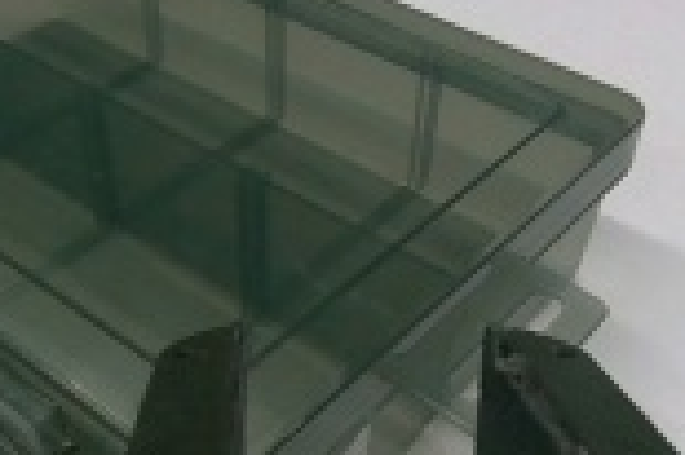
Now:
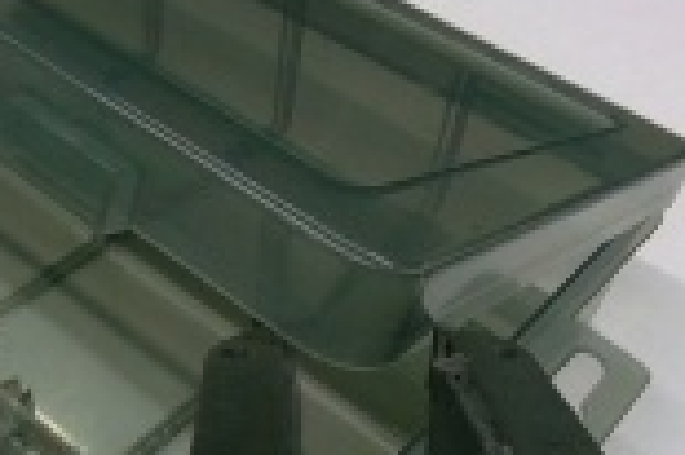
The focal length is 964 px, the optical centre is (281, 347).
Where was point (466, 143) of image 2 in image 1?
[440, 118]
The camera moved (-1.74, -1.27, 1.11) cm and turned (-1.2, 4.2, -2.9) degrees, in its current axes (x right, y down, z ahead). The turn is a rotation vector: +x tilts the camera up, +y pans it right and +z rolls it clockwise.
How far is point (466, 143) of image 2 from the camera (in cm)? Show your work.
Same point in image 1: (440, 118)
Lens distortion: small
With the camera's turn undone = (440, 118) rotated by (1.2, -4.2, 2.9) degrees = (381, 105)
Shift in x = 381 - 466 = -85 px
Pixels from centre = 381 - 281 = 100 px
Depth = (focal length * move right - pixels from centre * move ahead) / shift = (964 * (-1.74) - 100 * 1.11) / (-85) = (-1677.36 - 111) / (-85) = -1788.36 / (-85) = 21.0 cm
